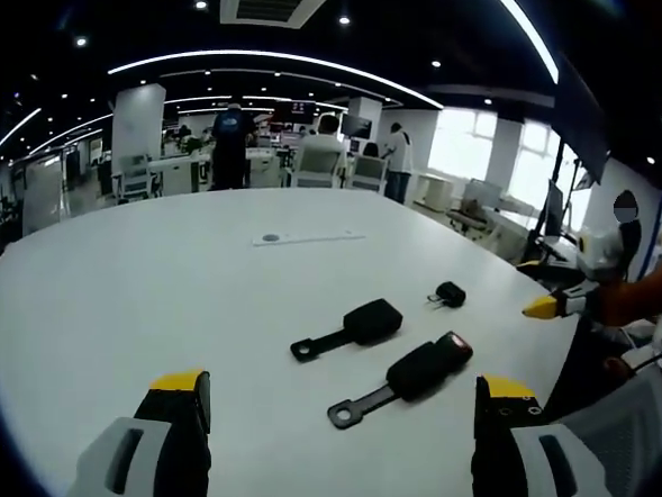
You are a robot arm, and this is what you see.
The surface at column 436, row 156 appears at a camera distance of 489 cm.
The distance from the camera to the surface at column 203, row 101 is 507 cm.
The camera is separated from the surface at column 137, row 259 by 40 cm.
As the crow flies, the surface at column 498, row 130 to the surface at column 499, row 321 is 496 cm.
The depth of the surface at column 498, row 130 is 344 cm.
